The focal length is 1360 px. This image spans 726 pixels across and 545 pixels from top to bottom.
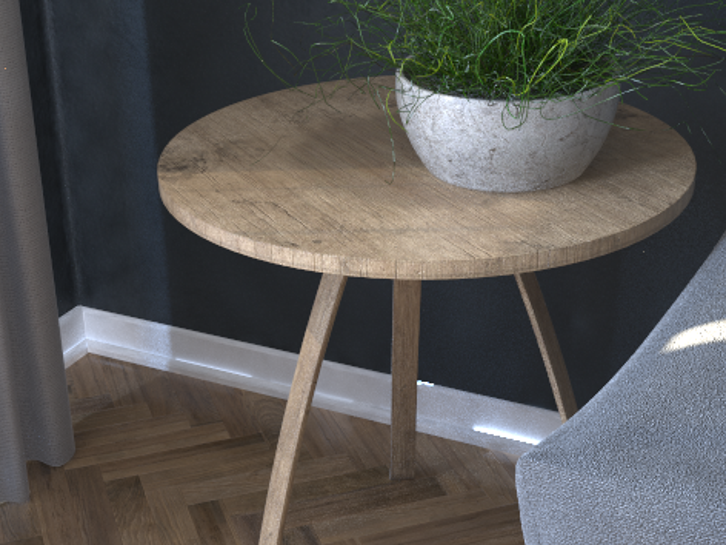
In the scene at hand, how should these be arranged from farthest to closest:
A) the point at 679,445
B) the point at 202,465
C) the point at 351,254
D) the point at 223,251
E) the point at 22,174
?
1. the point at 223,251
2. the point at 202,465
3. the point at 22,174
4. the point at 351,254
5. the point at 679,445

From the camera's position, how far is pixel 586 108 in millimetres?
1269

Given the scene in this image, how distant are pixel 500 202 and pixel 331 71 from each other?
2.16 feet

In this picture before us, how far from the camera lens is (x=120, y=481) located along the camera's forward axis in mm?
2031

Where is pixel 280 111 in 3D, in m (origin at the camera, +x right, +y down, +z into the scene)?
(-0.10, -0.20, 1.67)

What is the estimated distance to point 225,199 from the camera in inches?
55.6

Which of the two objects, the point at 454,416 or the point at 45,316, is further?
the point at 454,416

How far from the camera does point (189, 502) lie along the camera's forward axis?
1977 millimetres

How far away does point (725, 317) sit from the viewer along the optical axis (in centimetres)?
117

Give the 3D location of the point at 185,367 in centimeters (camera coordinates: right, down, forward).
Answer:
(-30, 16, 231)

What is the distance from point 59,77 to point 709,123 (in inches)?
41.4

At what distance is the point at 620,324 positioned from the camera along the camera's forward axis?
194cm

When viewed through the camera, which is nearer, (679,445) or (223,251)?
(679,445)

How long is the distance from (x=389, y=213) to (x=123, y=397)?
102cm

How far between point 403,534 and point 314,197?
2.19 ft

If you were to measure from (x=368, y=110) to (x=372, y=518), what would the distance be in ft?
1.99

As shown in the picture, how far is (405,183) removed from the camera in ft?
4.73

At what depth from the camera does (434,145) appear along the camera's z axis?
4.59 ft

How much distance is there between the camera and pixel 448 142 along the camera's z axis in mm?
1381

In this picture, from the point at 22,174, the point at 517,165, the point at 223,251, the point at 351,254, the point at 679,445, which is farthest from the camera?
the point at 223,251

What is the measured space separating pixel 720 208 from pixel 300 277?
672mm

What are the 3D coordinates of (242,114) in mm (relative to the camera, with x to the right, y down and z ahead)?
(-148, -193, 1663)

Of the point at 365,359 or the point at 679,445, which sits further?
the point at 365,359
